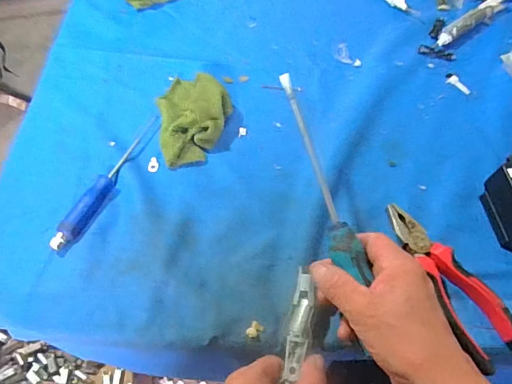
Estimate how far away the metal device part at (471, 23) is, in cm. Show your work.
Edges: (436, 42), (503, 0)
Physical size: about 10.9 cm
Size in pixels = sqrt((503 - 436)^2 + (42 - 0)^2) = 79 px
Focal length: about 410 px
Distance from the camera = focal length * physical size / size in pixels = 410 * 10.9 / 79 = 56.6 cm
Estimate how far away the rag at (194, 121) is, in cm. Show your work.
Edges: (197, 73), (197, 163)
Physical size: about 10.7 cm
Size in pixels = 163 - 73 = 90 px
Distance from the camera = focal length * physical size / size in pixels = 410 * 10.7 / 90 = 48.7 cm
